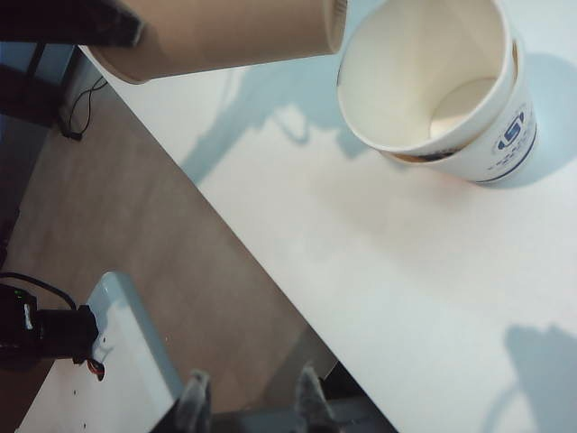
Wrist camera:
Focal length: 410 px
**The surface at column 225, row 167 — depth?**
0.42 metres

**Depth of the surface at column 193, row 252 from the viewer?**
1.65 metres

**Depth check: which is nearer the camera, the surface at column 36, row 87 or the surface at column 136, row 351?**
The surface at column 136, row 351

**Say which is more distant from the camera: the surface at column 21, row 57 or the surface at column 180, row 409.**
The surface at column 21, row 57

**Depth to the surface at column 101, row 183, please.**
2.28 metres

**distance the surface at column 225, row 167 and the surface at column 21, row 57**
2.96 metres

